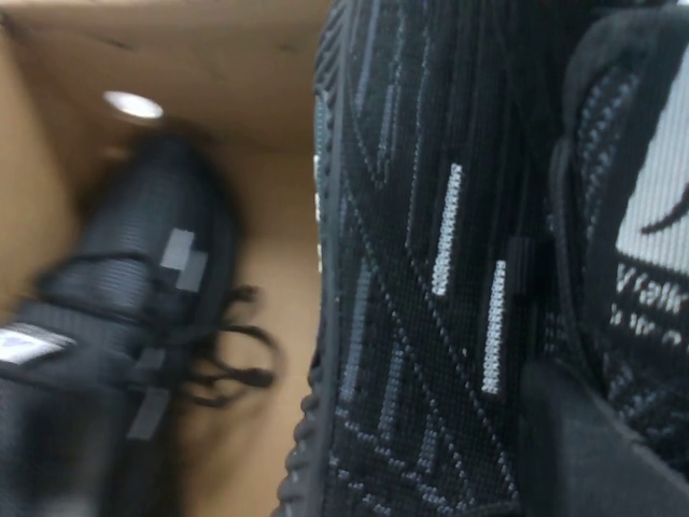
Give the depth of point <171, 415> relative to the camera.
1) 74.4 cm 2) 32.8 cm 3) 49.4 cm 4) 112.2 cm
2
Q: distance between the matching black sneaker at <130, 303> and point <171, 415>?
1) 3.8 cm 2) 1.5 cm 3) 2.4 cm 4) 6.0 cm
4
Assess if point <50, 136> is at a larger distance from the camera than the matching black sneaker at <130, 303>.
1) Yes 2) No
1
